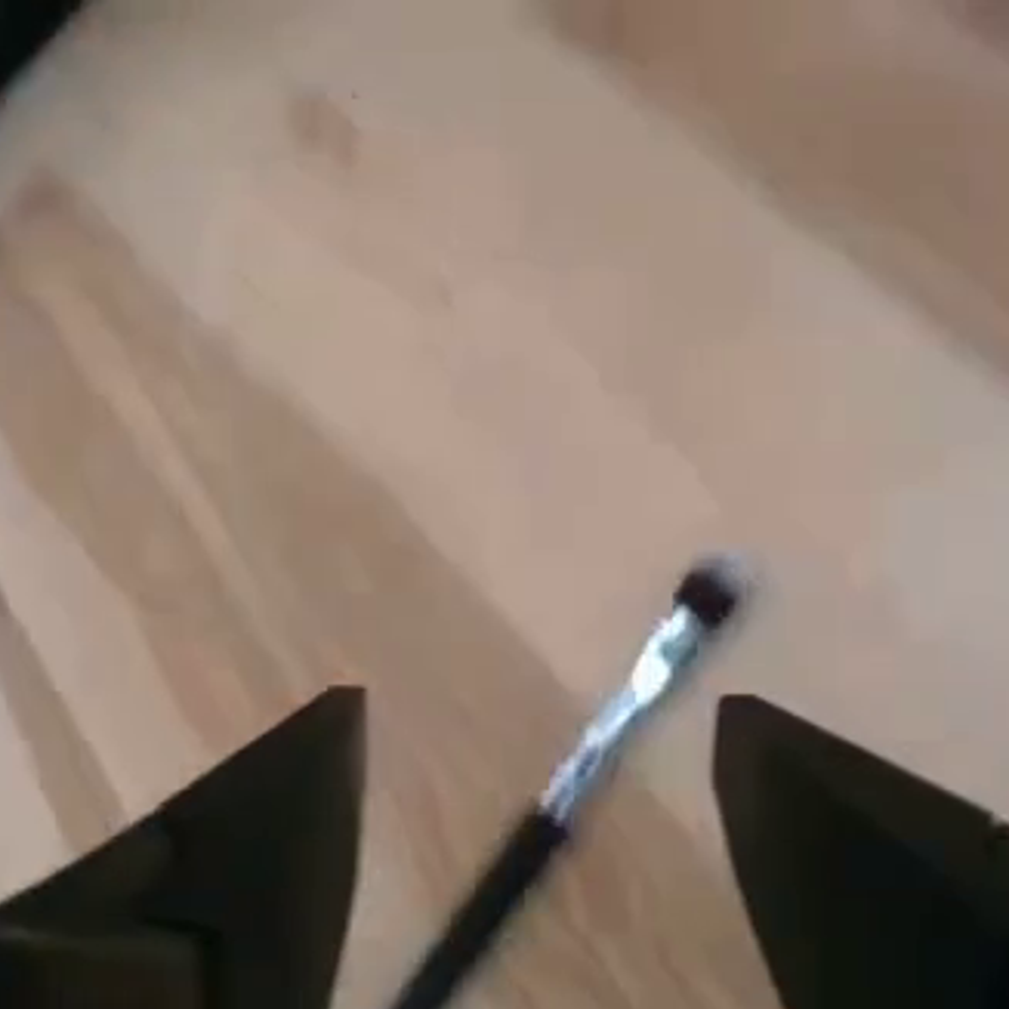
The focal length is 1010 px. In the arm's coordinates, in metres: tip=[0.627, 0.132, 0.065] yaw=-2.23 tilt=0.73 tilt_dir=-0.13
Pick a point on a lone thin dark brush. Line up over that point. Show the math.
Lone thin dark brush: at (612, 729)
Where the gripper would land: (677, 763)
Error right in the image ≈ -0.011 m
Error up in the image ≈ 0.006 m
Image right, in the arm's axes = (cos(yaw), sin(yaw)) = (cos(-2.23), sin(-2.23)) = (-0.612, -0.790)
Image up, in the arm's axes = (-sin(yaw), cos(yaw)) = (0.790, -0.612)
Move = error right × image right + error up × image up = -0.011 × (-0.612, -0.790) + 0.006 × (0.790, -0.612) = (0.011, 0.005) m
New position = tip + move = (0.627, 0.132) + (0.011, 0.005) = (0.638, 0.137) m
Distance to move = √(0.011² + 0.005²) = 0.012 m
Lined up already (within 0.02 m)? 0.012 < 0.02, so yes
